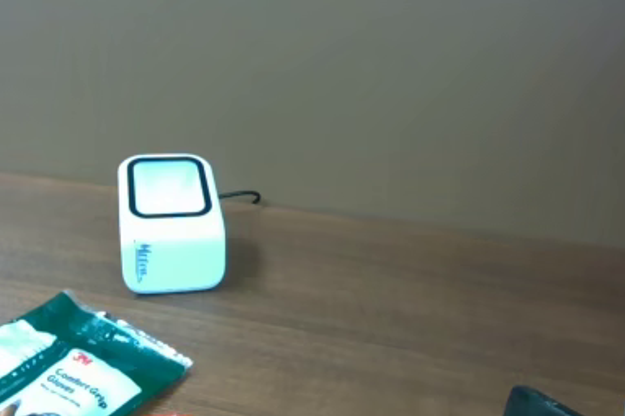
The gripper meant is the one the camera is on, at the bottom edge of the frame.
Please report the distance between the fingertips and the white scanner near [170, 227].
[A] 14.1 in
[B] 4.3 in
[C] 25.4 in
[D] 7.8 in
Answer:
A
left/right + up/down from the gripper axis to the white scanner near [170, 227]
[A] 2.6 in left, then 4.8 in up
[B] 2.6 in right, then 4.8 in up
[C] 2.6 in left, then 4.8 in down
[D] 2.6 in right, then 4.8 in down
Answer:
C
